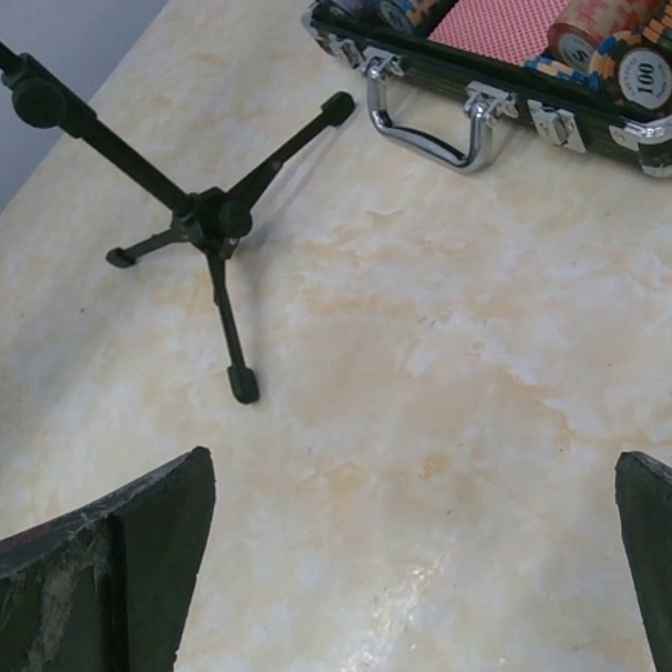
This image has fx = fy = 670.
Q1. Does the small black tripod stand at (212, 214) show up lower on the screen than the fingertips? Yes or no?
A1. No.

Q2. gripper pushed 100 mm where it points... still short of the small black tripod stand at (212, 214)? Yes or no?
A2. Yes

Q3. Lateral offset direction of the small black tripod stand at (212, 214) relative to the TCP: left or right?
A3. The answer is left.

